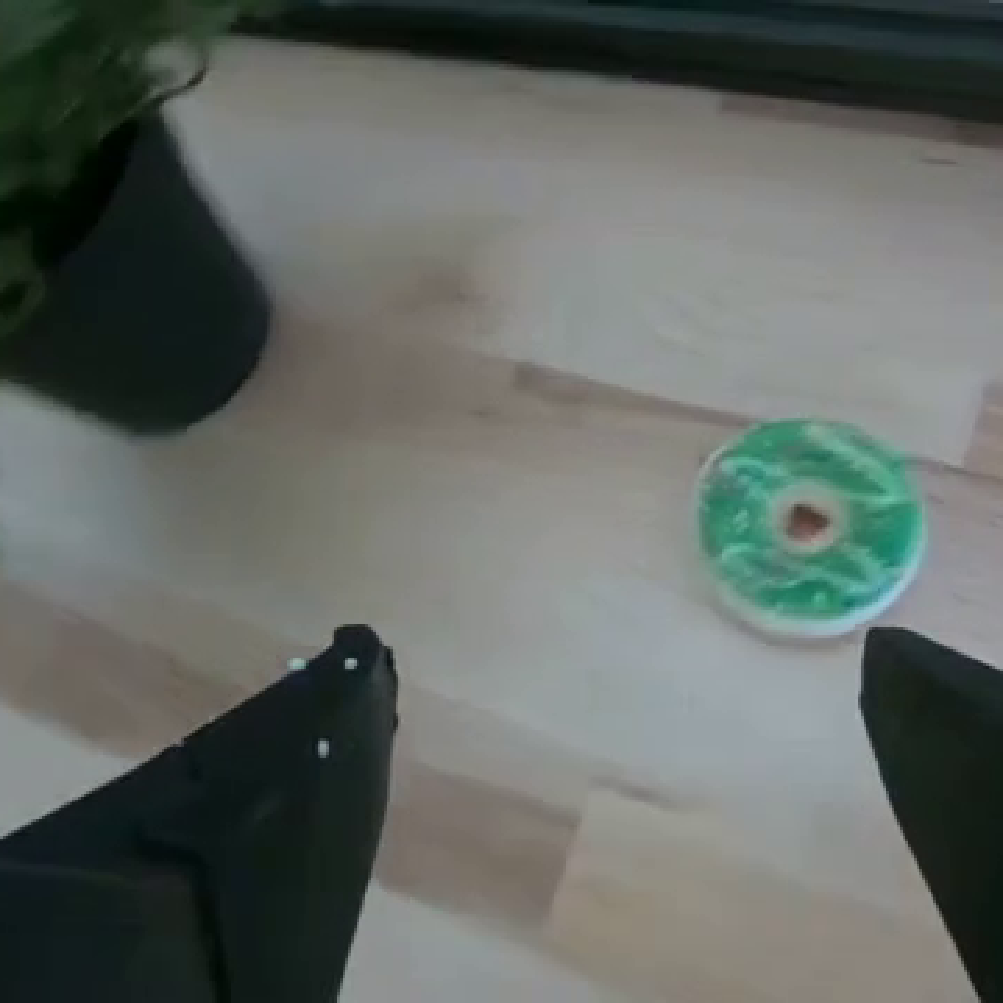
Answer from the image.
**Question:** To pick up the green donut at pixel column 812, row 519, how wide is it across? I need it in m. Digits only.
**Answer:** 0.048

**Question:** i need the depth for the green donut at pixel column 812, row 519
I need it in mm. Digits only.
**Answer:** 204

